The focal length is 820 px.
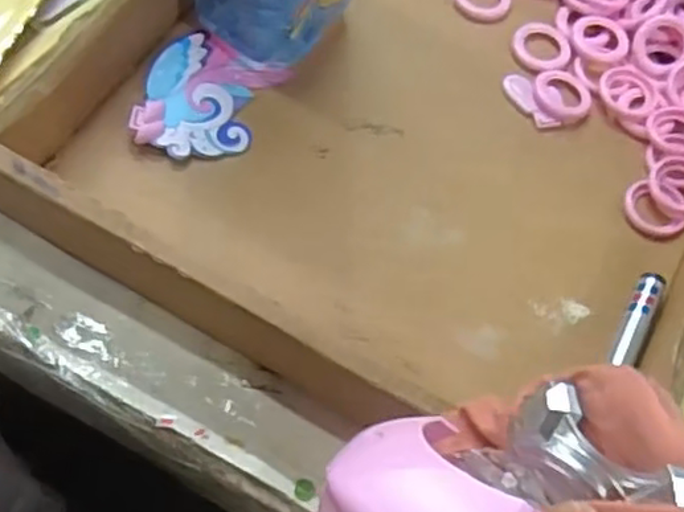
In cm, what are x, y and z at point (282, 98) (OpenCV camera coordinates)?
(-3.6, -9.2, 49.8)

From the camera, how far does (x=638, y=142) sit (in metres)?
0.512

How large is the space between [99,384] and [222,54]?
8.55 inches

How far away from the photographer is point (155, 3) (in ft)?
1.598

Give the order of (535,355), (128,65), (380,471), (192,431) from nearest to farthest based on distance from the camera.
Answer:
(380,471)
(192,431)
(535,355)
(128,65)

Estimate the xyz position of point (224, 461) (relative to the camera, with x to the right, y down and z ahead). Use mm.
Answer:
(-58, 100, 390)

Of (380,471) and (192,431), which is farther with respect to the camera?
(192,431)

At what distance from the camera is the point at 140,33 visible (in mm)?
488

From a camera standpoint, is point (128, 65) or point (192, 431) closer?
point (192, 431)

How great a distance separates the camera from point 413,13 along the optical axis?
542 millimetres

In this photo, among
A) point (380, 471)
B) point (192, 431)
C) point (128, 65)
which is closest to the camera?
point (380, 471)

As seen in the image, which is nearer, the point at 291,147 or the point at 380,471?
the point at 380,471

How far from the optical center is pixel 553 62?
534 mm

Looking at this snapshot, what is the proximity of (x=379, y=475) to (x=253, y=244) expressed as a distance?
22.0cm

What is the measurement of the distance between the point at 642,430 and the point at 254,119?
0.293 meters

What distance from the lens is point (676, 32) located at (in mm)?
540

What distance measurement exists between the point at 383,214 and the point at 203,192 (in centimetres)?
10.2

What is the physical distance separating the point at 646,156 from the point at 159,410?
323 millimetres

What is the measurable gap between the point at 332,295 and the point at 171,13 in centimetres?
20.1

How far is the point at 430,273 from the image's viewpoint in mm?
462

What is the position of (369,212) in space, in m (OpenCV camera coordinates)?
(0.015, -0.024, 0.473)

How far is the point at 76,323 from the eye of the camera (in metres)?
0.418

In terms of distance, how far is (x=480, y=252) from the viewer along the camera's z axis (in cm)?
47.1
